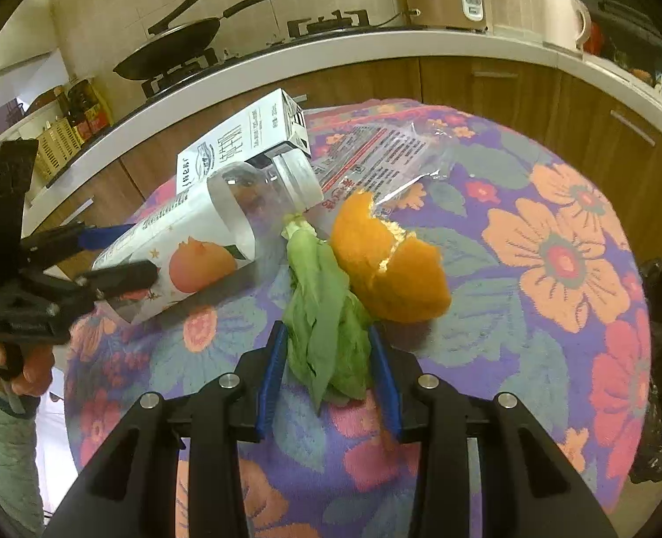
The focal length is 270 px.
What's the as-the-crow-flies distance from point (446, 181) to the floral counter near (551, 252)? It comes to 103 millimeters.
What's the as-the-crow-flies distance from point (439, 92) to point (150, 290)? It comes to 573 millimeters.
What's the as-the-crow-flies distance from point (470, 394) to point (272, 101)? It comes to 230 millimeters.
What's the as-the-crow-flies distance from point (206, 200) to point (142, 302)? It comes to 85 millimeters.
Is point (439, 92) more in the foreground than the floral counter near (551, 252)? No
